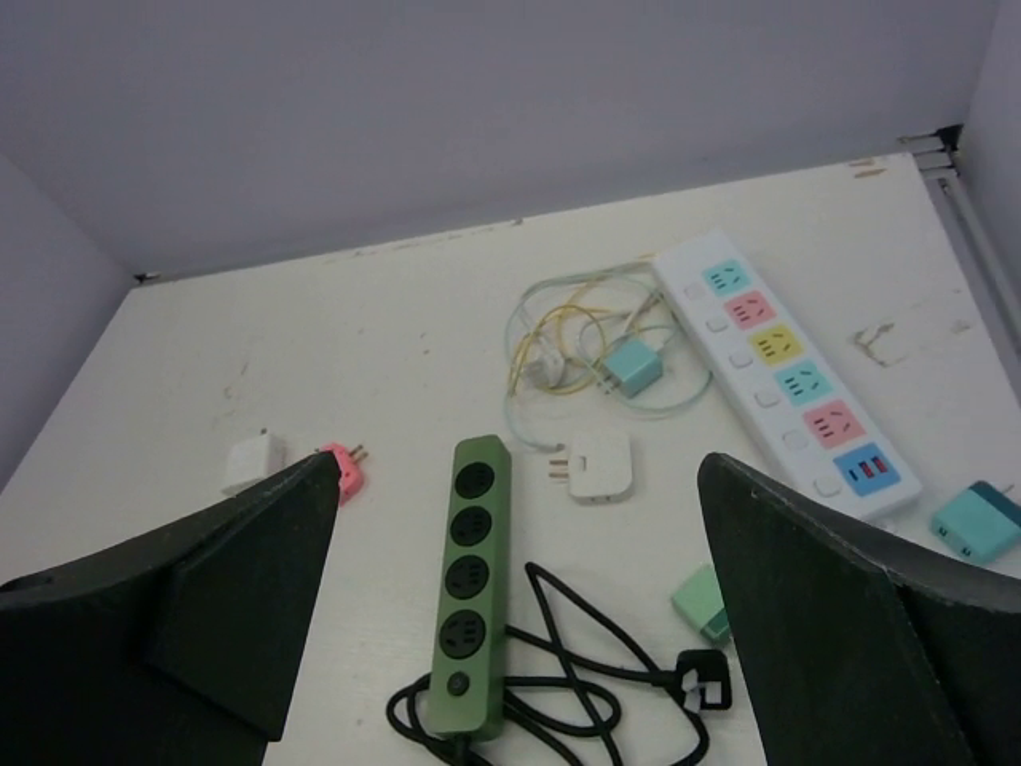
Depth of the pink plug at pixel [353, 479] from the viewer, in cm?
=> 61.1 cm from the camera.
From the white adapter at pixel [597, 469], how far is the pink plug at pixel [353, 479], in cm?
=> Just about 24.1 cm.
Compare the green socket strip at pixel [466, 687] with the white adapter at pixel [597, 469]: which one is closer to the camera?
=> Looks like the green socket strip.
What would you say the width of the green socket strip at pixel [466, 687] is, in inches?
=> That'd be about 2.0 in.
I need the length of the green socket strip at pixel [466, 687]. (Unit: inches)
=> 9.4 in or so.
